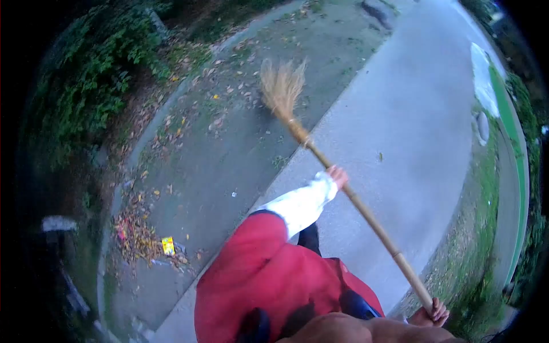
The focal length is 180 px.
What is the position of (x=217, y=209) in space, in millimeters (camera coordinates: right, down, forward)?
(-532, 273, 1328)

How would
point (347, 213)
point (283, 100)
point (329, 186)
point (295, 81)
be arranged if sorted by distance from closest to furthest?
point (329, 186) < point (283, 100) < point (295, 81) < point (347, 213)

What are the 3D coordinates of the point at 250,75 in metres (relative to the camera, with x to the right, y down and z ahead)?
(-0.289, -0.858, 1.331)

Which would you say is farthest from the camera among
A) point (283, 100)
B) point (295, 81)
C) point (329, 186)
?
point (295, 81)

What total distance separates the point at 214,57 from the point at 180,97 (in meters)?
0.497

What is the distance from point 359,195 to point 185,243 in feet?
5.055

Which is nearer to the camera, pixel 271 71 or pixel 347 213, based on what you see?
pixel 271 71

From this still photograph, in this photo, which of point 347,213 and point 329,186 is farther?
point 347,213

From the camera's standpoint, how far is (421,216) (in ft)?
4.984

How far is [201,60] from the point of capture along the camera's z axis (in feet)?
4.076

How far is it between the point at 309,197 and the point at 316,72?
1368 mm

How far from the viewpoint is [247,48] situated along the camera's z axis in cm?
134.6

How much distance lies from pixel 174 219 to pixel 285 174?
1050 mm

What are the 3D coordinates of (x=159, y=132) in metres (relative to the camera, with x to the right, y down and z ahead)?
(-1.089, -0.374, 1.232)

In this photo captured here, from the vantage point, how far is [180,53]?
1174 mm

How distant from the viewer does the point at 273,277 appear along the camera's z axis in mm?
206

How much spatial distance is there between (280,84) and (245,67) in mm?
443

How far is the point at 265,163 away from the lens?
4.364 ft

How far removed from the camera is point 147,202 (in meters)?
1.254

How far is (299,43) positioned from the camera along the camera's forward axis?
139.4 cm

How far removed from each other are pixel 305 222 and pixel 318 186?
10.7cm

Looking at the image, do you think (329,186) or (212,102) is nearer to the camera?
(329,186)

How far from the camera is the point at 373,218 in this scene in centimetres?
136.8
